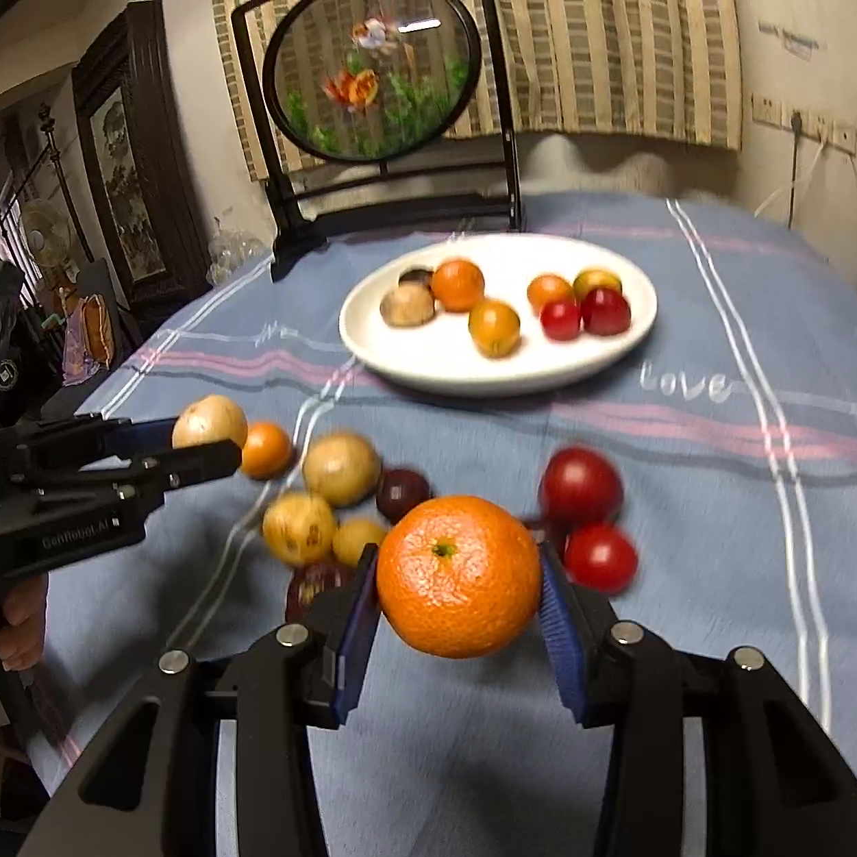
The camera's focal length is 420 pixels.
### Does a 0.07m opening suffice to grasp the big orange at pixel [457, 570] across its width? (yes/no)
Yes

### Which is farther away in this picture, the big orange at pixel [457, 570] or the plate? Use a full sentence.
As for the big orange at pixel [457, 570] and the plate, the farther away is the plate.

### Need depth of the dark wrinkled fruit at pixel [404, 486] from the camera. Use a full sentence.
Along the camera's viewing axis, the dark wrinkled fruit at pixel [404, 486] is 0.210m out.

